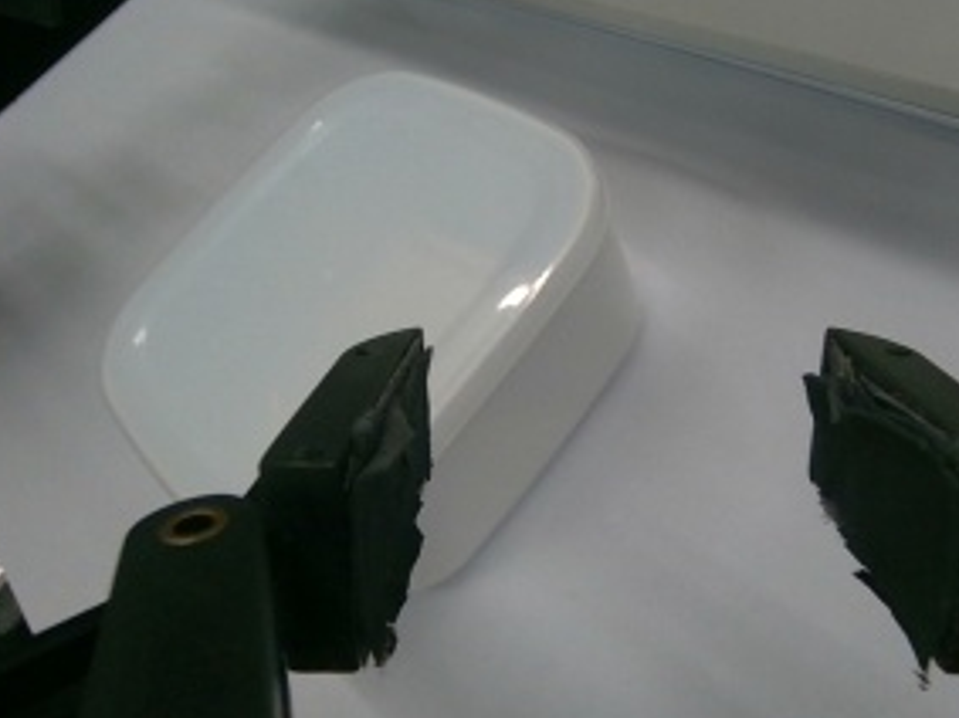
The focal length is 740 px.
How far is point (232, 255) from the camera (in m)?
0.202
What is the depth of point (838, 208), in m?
0.219
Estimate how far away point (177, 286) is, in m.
0.202
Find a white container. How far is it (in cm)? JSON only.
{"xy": [415, 215], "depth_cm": 18.5}
